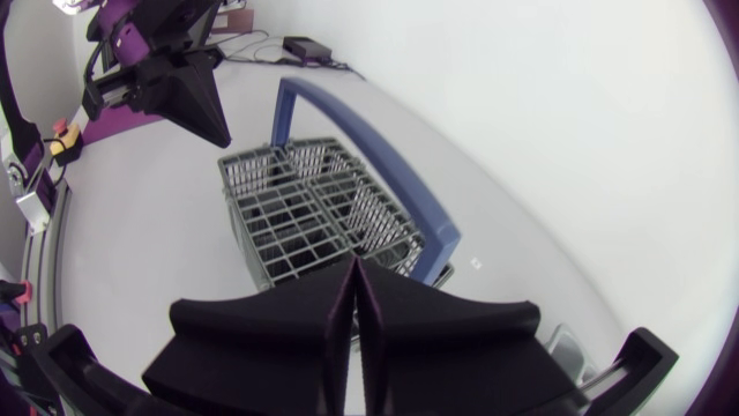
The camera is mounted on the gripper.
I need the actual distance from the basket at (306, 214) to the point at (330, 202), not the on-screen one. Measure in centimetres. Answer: About 2.6 centimetres.
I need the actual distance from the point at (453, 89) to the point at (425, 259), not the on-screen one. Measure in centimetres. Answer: About 62.8 centimetres.
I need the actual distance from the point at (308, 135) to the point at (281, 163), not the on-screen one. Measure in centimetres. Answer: About 28.5 centimetres.
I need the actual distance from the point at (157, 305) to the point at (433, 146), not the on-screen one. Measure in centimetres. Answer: About 64.4 centimetres.
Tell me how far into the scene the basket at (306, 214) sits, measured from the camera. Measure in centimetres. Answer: About 23.2 centimetres.
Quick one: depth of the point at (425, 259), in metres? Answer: About 0.133 metres.
